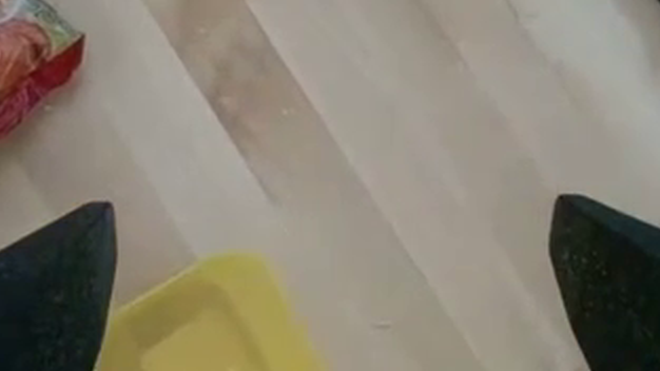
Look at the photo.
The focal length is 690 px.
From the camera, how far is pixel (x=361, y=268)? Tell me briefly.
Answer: 356 mm.
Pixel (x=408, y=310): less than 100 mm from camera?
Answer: no
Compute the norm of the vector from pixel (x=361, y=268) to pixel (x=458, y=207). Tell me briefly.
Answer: 65 mm or so.
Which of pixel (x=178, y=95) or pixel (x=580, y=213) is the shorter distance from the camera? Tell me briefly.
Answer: Pixel (x=580, y=213), by the look of it.
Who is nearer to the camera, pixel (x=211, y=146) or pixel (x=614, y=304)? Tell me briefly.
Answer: Pretty sure it's pixel (x=614, y=304).
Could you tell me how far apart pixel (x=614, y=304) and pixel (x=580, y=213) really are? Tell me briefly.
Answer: Approximately 13 mm.
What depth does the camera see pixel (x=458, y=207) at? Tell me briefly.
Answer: I'd estimate 379 mm.
